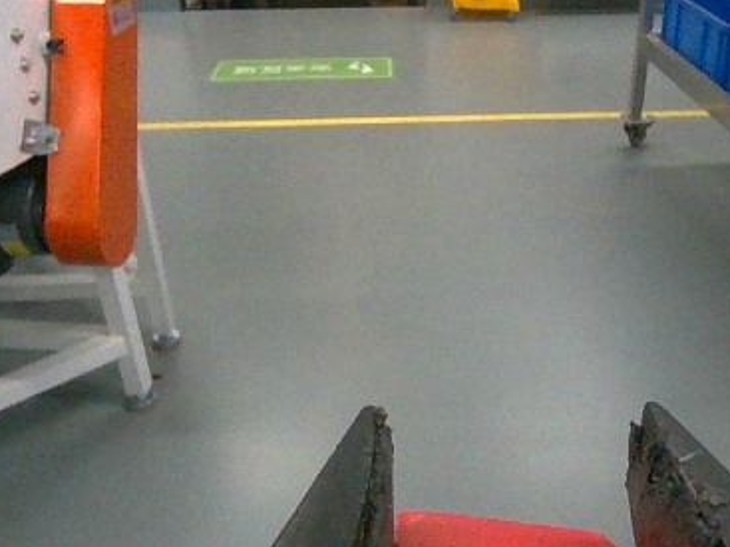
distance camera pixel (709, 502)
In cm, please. 7.3
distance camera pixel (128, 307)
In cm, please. 155.9
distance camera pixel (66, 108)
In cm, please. 123.8
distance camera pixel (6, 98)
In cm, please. 116.7
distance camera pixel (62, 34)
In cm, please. 122.7
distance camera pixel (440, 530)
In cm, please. 9.3
